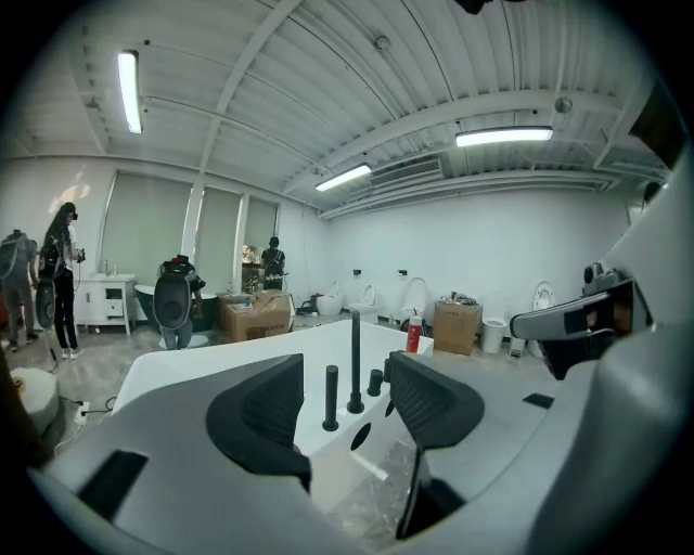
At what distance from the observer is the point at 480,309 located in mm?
2122

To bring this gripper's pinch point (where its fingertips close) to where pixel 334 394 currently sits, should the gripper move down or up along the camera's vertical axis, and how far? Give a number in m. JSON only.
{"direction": "down", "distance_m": 0.211}

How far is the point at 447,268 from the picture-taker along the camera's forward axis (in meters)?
2.609

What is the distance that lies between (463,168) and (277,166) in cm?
331.9

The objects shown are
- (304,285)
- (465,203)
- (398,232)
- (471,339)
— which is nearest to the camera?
(471,339)

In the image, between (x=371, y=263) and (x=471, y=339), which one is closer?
(x=471, y=339)

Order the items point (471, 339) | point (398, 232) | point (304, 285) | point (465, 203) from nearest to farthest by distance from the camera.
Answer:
point (471, 339)
point (465, 203)
point (398, 232)
point (304, 285)

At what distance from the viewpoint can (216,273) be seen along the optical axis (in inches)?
103.43

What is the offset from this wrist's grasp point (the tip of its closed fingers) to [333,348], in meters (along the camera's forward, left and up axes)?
(1.099, 0.100, -0.503)

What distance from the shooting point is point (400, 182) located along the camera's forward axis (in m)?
2.647

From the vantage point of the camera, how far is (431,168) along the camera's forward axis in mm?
2134

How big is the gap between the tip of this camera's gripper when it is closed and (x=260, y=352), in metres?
0.908

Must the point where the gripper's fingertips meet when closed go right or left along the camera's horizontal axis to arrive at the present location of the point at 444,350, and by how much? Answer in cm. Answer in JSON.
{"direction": "right", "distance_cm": 132.6}

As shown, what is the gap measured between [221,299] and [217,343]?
663 millimetres

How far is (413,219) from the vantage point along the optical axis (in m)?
3.037

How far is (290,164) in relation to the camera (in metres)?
2.490

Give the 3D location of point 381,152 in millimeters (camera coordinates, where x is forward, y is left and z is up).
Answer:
(2159, -558, 1950)

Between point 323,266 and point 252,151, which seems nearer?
point 252,151

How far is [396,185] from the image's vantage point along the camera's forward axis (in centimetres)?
272.5

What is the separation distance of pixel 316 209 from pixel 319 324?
300.8 cm

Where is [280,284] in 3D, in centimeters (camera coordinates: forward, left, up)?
(289.3, 119.7, -13.8)

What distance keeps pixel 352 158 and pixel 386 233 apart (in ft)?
5.419

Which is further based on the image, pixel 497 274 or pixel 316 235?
pixel 316 235

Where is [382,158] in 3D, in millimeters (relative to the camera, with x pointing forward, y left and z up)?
(2324, -609, 1957)

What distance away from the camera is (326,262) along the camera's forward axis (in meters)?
4.531

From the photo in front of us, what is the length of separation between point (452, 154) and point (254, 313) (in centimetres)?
364.2

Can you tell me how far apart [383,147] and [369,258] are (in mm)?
2228
